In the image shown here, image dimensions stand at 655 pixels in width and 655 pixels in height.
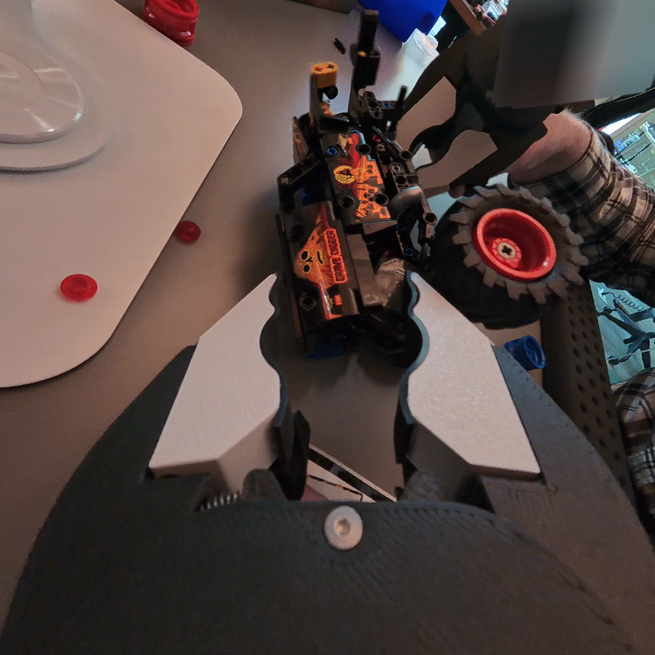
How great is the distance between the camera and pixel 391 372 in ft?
0.671

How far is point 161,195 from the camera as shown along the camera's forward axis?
16.3 cm

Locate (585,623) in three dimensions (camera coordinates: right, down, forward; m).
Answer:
(0.033, 0.038, 0.041)

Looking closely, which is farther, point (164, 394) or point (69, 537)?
point (164, 394)

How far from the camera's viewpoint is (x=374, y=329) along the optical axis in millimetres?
139

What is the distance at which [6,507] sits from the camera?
10.6cm

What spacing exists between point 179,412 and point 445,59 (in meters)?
0.273

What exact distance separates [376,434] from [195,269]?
13.2 centimetres

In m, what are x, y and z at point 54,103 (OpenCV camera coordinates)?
(-0.122, -0.101, 0.143)

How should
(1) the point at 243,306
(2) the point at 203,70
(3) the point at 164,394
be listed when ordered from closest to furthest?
(3) the point at 164,394 → (1) the point at 243,306 → (2) the point at 203,70

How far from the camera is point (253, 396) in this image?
78 millimetres

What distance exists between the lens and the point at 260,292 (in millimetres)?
117

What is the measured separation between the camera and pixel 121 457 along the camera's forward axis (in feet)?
0.221

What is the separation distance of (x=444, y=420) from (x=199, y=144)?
202 millimetres

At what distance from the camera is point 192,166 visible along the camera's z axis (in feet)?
0.587

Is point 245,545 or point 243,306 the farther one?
point 243,306

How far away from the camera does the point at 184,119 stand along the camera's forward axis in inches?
7.34

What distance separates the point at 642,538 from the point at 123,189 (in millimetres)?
208

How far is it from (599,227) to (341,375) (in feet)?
1.136

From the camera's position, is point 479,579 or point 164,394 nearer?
point 479,579

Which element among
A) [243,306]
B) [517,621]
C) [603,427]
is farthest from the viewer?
[603,427]

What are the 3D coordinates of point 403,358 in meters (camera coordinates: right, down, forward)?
(0.040, 0.016, 0.165)

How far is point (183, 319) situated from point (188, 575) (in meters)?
0.120
